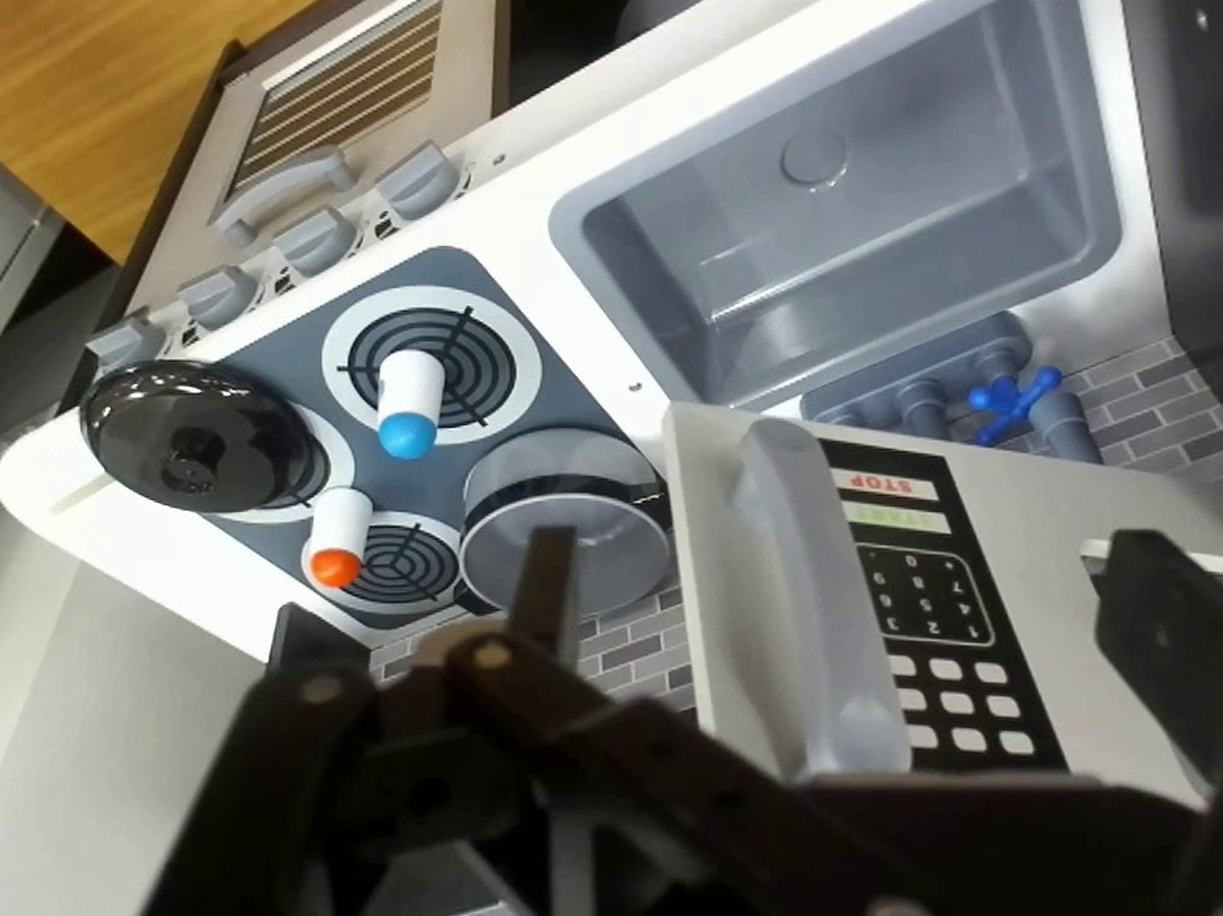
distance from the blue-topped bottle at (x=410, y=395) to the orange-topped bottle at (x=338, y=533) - 13 centimeters
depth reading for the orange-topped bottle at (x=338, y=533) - 58 centimeters
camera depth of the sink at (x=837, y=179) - 55 centimeters
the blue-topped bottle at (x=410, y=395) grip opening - 3 centimeters
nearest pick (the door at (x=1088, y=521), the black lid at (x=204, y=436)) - the door
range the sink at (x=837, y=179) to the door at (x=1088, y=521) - 30 centimeters
